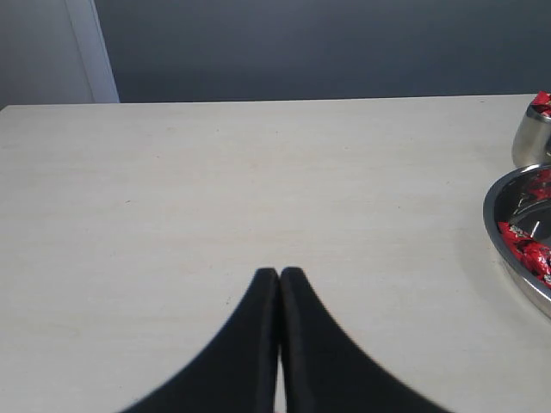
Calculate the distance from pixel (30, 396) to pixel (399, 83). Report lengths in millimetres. About 857 mm.
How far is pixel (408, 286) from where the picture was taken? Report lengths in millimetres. About 365 mm.
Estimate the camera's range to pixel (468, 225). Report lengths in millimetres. About 432 mm.
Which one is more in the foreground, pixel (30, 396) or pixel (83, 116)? Pixel (30, 396).
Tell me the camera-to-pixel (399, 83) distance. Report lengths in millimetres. About 927 mm.
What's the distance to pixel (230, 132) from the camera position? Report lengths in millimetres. About 607 mm.
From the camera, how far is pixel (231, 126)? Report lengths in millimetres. About 625 mm.
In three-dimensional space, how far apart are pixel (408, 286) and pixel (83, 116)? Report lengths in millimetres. About 537 mm.
